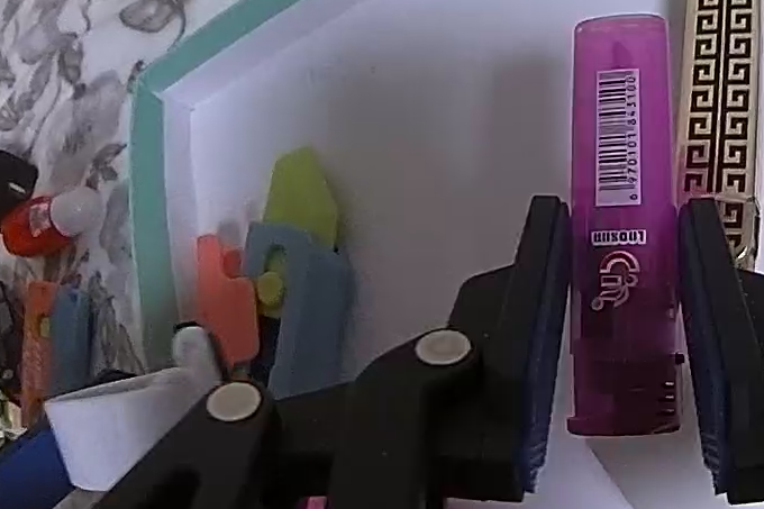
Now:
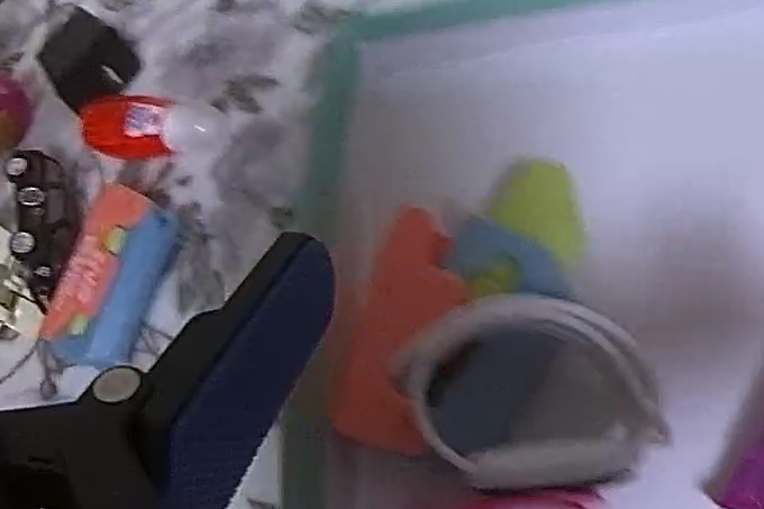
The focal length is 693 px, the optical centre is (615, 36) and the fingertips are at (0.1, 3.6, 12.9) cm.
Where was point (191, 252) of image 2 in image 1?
[103, 315]
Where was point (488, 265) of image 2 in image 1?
[265, 262]
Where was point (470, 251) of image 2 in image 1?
[251, 254]
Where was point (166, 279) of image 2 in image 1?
[94, 343]
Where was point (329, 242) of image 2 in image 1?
[167, 277]
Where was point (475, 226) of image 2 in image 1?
[254, 230]
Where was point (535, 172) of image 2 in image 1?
[288, 165]
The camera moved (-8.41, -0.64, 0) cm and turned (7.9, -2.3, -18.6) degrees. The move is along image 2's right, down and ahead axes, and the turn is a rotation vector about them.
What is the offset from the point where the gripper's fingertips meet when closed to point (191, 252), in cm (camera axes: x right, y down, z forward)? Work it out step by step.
In image 1: (103, 315)
Lens distortion: too large to triangulate
Depth by eye ≈ 21.0 cm
Right of the camera ≈ -15.5 cm
Down from the camera ≈ 7.9 cm
From the fingertips = (right, down, depth) - fingertips = (-15.5, 7.9, 21.0) - (0.1, 3.6, 12.9) = (-15.6, 4.3, 8.1) cm
Between the fingers? no
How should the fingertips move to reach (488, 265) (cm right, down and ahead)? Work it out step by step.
In image 1: (265, 262)
Lens distortion: too large to triangulate
Depth by eye ≈ 17.8 cm
Right of the camera ≈ -3.4 cm
Down from the camera ≈ 6.2 cm
From the fingertips = (right, down, depth) - fingertips = (-3.4, 6.2, 17.8) - (0.1, 3.6, 12.9) = (-3.5, 2.6, 4.9) cm
Between the fingers? no
